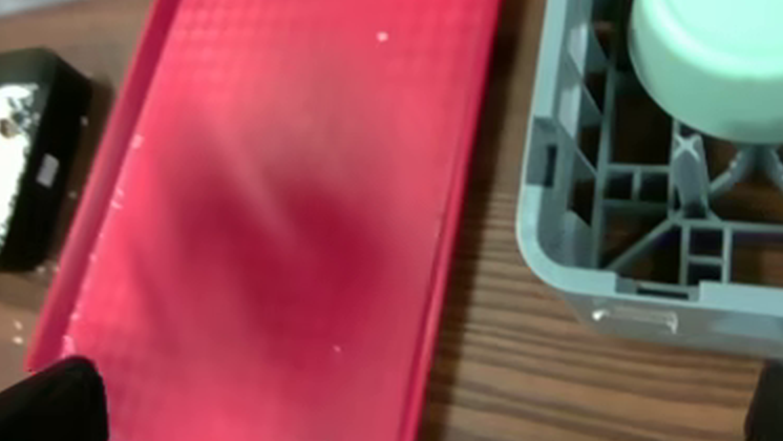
Looking down the gripper's axis, the fingertips are behind the rack at pixel (x=561, y=127) by 7.8 in.
The lateral offset of the rack at pixel (x=561, y=127) from the gripper fingertips is 2.2 in to the right.
